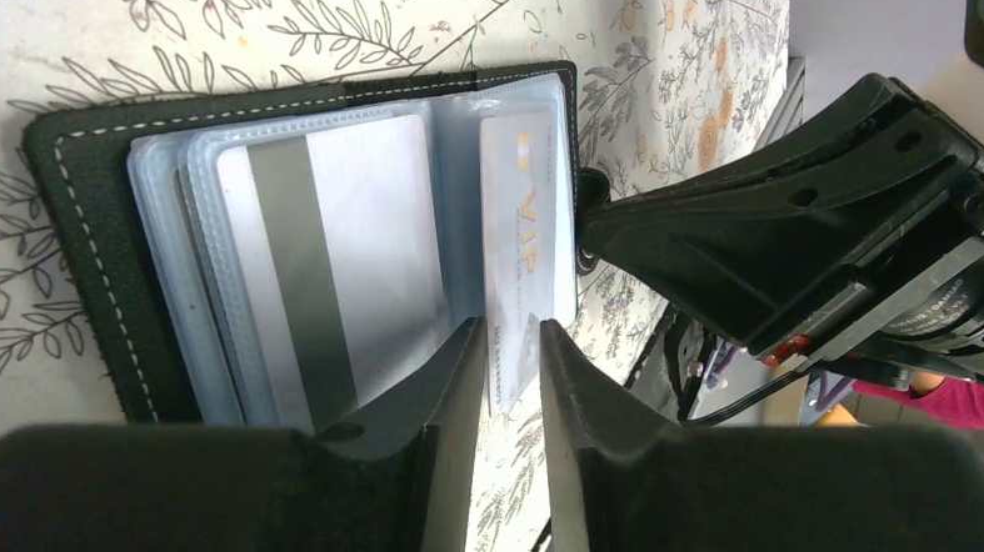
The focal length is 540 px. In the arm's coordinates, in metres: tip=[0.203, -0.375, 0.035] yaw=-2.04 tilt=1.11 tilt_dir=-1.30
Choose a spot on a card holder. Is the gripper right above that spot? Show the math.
Card holder: pixel (78, 152)
Going straight down, the gripper lands at: (440, 308)
Error right in the picture ≈ -0.086 m
Error up in the picture ≈ 0.048 m
Picture right, in the arm's axes = (cos(yaw), sin(yaw)) = (cos(-2.04), sin(-2.04)) = (-0.452, -0.892)
Picture up, in the arm's axes = (-sin(yaw), cos(yaw)) = (0.892, -0.452)
Move = error right * picture right + error up * picture up = -0.086 * (-0.452, -0.892) + 0.048 * (0.892, -0.452) = (0.082, 0.055) m
New position = tip + move = (0.203, -0.375) + (0.082, 0.055) = (0.285, -0.320) m
Length of the move = sqrt(0.082^2 + 0.055^2) = 0.099 m
Lined up (within 0.02 m)? 0.099 >= 0.02, so no
